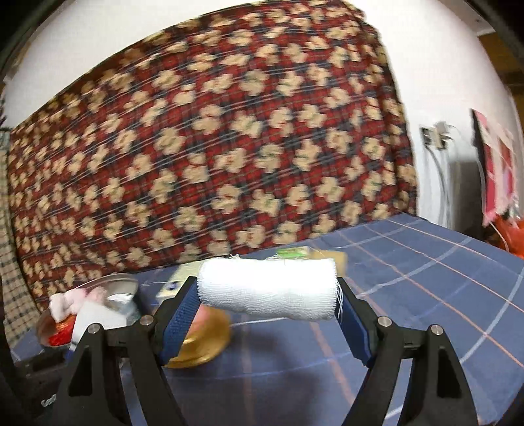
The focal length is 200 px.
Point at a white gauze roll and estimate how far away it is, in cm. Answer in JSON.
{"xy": [271, 287], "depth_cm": 10.0}
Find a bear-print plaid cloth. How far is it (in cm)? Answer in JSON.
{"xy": [242, 129], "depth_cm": 46.0}
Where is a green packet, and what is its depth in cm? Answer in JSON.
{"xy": [295, 252], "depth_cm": 42.1}
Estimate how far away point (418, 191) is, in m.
0.535
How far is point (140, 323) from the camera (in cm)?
6.6
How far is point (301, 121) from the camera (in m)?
0.482
